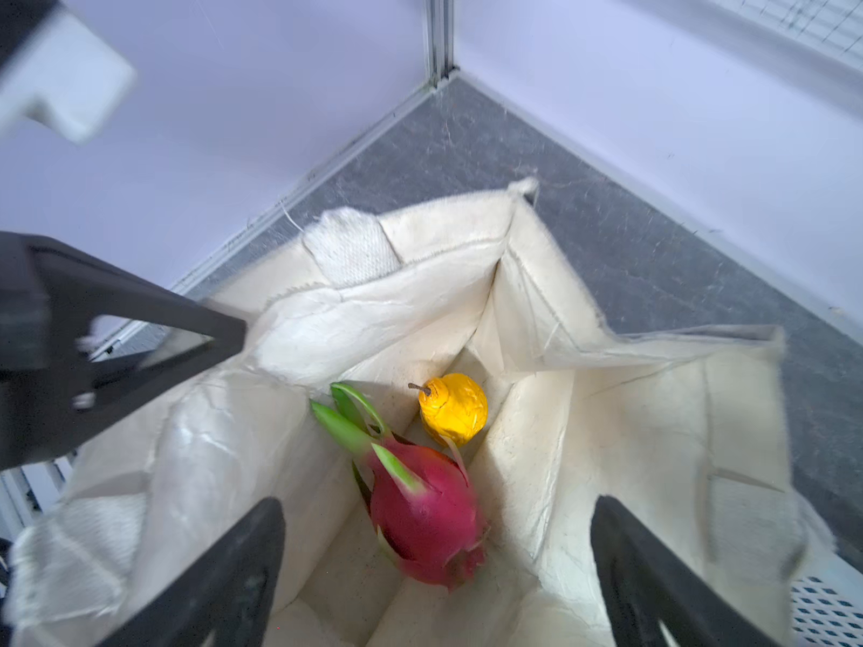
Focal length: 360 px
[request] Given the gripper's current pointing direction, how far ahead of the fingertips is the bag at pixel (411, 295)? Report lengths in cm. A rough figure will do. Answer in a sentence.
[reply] The gripper's remaining advance to be level with the bag at pixel (411, 295) is 14 centimeters.
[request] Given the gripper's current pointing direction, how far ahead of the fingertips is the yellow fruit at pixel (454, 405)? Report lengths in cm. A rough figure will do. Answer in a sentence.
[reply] The gripper's remaining advance to be level with the yellow fruit at pixel (454, 405) is 21 centimeters.
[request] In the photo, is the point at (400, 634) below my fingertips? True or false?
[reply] True.
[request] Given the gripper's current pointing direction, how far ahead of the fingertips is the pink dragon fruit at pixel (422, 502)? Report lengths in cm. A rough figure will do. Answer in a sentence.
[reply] The gripper's remaining advance to be level with the pink dragon fruit at pixel (422, 502) is 13 centimeters.
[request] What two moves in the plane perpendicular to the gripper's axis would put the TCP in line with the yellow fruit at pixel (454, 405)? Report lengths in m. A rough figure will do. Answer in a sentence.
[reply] The alignment correction needed for the yellow fruit at pixel (454, 405) in the tool frame is 0.02 meters right and 0.14 meters down.
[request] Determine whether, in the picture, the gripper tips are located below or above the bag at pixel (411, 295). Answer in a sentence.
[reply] In the picture, the gripper tips are below the bag at pixel (411, 295).
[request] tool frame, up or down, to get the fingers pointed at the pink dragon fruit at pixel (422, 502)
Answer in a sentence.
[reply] To aim directly at the pink dragon fruit at pixel (422, 502), the end effector must shift, in its own frame, down.
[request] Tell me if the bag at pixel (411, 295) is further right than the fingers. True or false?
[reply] False
